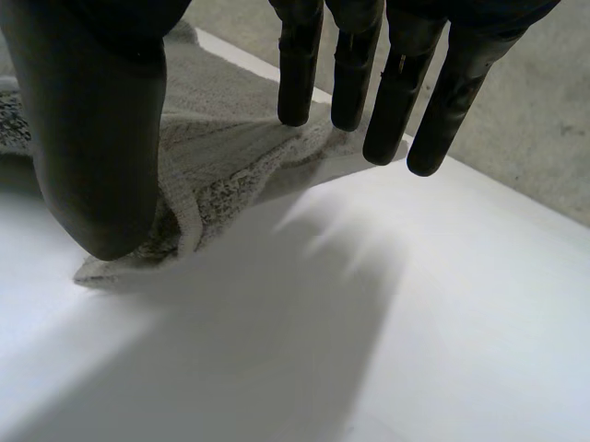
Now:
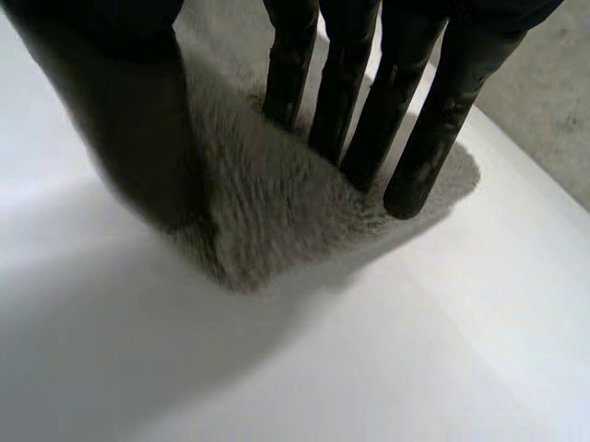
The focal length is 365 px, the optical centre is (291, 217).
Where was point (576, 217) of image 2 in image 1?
[461, 175]
